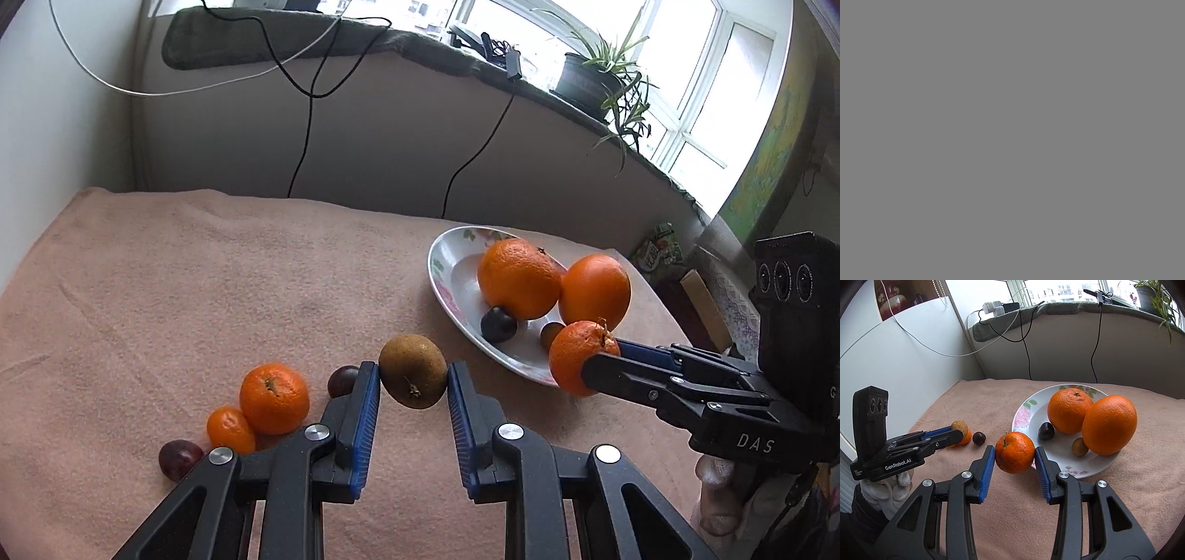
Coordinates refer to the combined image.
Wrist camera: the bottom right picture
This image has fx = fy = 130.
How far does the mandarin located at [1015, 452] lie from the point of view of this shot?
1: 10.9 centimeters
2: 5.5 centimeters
1
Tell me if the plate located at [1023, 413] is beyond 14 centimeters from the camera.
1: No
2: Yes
2
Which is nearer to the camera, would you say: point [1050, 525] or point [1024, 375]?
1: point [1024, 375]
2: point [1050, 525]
2
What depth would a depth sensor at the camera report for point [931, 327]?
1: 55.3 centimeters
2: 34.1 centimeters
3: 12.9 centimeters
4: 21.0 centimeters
2
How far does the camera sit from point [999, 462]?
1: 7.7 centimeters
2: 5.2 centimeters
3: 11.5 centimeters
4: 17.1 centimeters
3
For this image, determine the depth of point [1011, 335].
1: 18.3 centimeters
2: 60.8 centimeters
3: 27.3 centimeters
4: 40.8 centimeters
4
